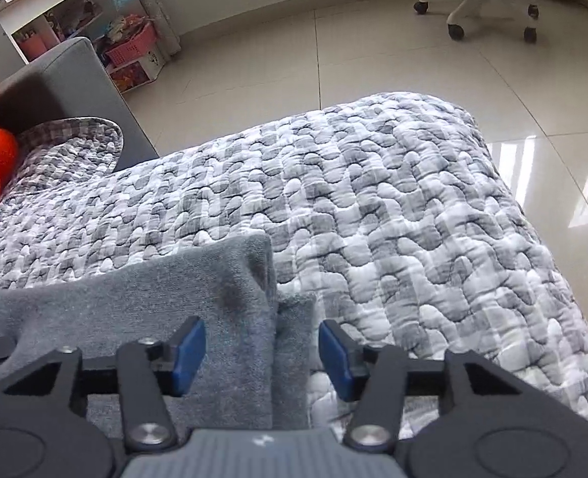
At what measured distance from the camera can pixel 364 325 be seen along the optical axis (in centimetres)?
20.0

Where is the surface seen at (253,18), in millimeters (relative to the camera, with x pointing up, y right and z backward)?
(1205, -199, -1794)

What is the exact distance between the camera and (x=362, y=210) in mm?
254

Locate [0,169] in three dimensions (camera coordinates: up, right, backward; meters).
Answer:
(0.123, -0.508, -0.499)

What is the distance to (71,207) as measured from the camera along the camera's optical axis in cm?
38.0

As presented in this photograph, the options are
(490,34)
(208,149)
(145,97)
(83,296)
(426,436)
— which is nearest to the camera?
(426,436)

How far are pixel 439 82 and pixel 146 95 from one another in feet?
4.348

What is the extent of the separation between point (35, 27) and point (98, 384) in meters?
1.827

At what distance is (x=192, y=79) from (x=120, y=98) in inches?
36.99

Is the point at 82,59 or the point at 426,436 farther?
the point at 82,59

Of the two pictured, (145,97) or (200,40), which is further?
(200,40)

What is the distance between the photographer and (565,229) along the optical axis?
2.033 ft

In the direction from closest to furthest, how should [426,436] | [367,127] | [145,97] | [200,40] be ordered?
[426,436]
[367,127]
[145,97]
[200,40]

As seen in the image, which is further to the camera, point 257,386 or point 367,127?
point 367,127

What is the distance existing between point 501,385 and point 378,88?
46.05 inches

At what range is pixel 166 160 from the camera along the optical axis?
1.276 ft

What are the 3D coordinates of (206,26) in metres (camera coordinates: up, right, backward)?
(1.193, -0.465, -1.824)

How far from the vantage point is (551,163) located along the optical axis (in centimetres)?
72.8

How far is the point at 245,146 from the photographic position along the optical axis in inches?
13.71

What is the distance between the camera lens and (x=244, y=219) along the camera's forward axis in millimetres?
278

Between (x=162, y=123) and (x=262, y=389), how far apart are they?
1422 mm

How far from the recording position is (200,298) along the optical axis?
0.637 ft

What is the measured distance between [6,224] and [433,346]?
55.9 cm
